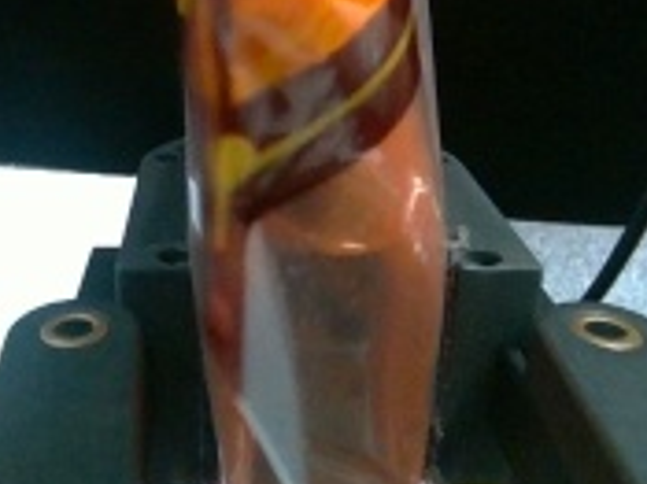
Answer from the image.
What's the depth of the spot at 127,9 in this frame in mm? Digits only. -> 1089
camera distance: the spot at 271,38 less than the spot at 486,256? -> Yes.
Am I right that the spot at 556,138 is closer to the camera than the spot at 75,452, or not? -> No.
